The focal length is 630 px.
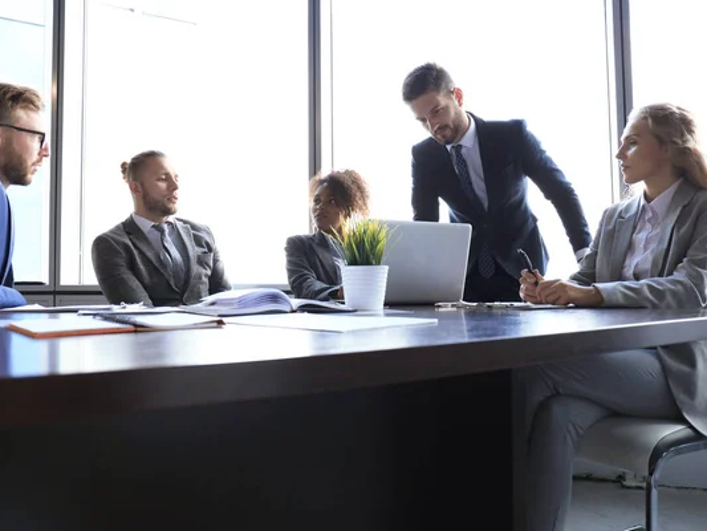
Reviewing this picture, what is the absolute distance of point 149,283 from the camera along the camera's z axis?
2.85 metres

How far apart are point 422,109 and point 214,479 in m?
1.97

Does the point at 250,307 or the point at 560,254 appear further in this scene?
the point at 560,254

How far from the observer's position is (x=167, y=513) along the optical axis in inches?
42.4

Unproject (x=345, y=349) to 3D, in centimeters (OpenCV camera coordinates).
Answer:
(-1, 9, 66)

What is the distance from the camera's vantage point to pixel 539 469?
1.35 metres

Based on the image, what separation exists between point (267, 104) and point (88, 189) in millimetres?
1196

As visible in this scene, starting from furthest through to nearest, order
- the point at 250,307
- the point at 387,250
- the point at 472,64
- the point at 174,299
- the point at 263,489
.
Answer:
the point at 472,64, the point at 174,299, the point at 387,250, the point at 250,307, the point at 263,489

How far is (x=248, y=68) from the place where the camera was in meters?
3.80

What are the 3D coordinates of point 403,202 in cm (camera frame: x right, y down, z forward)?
(29, -36, 359)

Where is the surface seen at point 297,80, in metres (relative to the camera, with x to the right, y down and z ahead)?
(-0.33, -1.10, 3.78)

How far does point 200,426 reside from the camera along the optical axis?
111 cm

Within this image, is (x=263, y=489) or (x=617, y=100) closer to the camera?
(x=263, y=489)

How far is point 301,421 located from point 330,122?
9.34 ft

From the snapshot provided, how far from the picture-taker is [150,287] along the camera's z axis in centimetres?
286

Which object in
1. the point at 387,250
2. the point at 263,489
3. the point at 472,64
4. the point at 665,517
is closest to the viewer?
the point at 263,489

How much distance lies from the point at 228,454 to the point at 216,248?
2.12m

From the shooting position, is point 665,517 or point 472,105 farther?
point 472,105

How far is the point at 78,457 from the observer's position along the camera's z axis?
1.01m

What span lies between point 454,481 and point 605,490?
2.02 m

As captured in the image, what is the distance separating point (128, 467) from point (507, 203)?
1998 millimetres

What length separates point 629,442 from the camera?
1394mm

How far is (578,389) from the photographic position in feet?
4.87
